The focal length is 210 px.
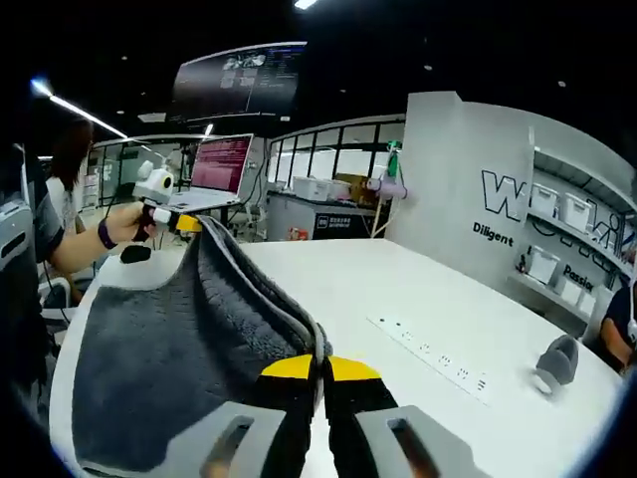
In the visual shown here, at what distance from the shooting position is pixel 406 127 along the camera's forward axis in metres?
2.220

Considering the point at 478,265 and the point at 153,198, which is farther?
the point at 478,265

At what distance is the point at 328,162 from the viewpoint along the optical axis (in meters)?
4.323

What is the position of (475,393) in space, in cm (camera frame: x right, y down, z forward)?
(25.3, 22.4, 21.7)

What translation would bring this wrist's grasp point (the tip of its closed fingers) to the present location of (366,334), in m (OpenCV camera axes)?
(0.073, 0.085, 0.232)

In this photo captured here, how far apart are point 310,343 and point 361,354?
0.724ft

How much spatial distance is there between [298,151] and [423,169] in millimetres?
3797

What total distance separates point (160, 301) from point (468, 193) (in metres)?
2.651

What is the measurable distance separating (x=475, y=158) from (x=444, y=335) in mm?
2389

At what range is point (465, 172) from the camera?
6.079 feet

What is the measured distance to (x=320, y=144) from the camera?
444.6cm

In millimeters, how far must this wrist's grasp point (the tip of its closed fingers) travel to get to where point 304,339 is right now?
23

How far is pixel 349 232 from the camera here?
2.543m

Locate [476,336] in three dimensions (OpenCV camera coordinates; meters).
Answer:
(0.374, 0.190, 0.377)

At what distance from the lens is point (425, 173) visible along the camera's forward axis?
2.191m

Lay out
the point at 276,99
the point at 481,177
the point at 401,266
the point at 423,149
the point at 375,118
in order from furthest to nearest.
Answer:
the point at 375,118 → the point at 423,149 → the point at 481,177 → the point at 401,266 → the point at 276,99

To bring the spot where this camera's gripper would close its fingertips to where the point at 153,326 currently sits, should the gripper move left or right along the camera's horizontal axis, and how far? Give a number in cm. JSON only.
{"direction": "left", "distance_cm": 27.1}

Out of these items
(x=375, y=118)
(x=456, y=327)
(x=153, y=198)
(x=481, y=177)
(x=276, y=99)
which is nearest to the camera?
(x=153, y=198)

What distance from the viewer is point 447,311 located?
483mm

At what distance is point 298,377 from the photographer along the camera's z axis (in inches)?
3.14

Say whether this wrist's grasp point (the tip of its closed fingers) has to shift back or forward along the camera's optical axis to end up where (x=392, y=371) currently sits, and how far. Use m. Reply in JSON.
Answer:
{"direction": "forward", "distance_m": 0.148}

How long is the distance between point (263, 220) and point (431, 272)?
2308 mm

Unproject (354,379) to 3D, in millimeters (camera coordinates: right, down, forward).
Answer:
(15, 53, 79)

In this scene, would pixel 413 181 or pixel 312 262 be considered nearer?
pixel 312 262

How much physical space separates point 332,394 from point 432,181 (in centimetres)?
265.8

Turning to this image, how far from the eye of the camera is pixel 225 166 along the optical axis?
691mm

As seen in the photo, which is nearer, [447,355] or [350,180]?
[447,355]
